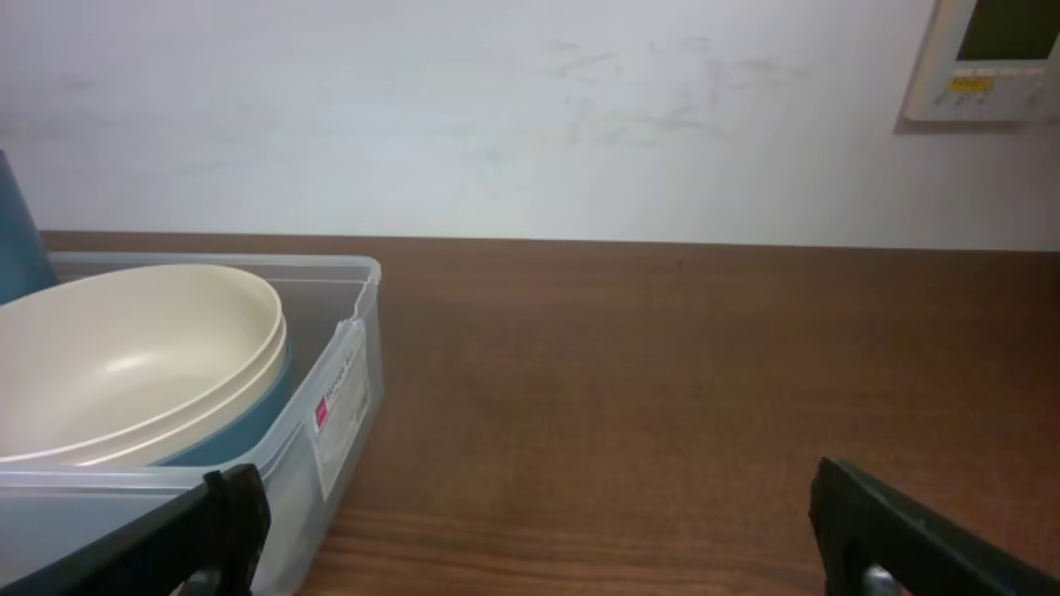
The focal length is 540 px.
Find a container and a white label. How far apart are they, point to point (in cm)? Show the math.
Container: at (63, 504), depth ≈ 20.3 cm
White label: at (343, 404), depth ≈ 28.8 cm
Offset in the image plane ≈ 8.1 cm
Depth offset = 28.8 - 20.3 = 8.5 cm
Straight-line distance = √(offset in the image plane² + depth offset²) = √(8.1² + 8.5²) = 11.7 cm
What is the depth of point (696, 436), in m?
0.344
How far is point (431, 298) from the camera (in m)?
0.505
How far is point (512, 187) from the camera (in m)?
0.594
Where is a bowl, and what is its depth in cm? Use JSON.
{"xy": [138, 345], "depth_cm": 34.6}
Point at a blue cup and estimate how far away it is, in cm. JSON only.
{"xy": [27, 273], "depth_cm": 32.5}
